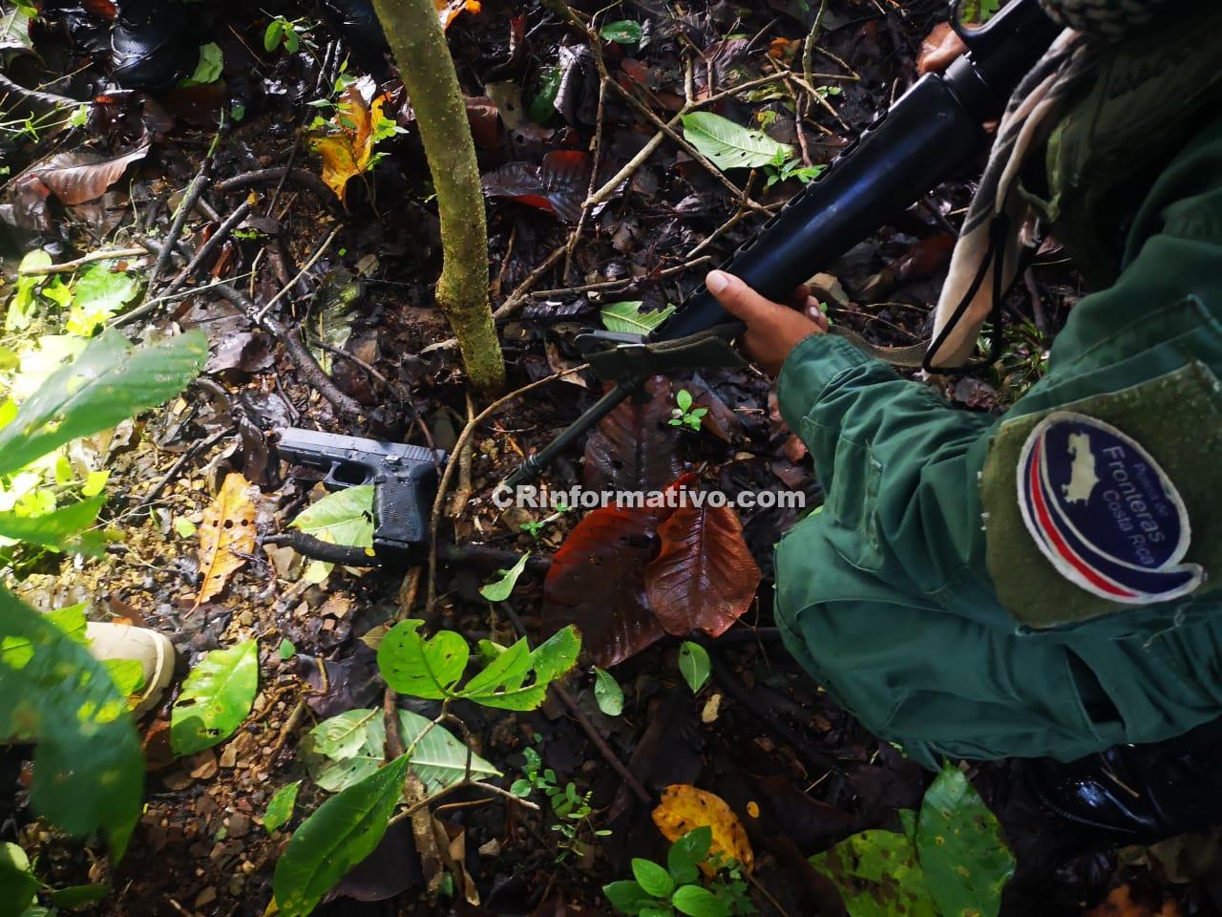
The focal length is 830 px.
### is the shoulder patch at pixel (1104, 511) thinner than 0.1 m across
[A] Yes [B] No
A

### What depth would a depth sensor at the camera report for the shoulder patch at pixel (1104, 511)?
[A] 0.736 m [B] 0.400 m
B

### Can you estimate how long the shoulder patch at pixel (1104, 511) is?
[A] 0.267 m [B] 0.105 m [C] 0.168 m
B

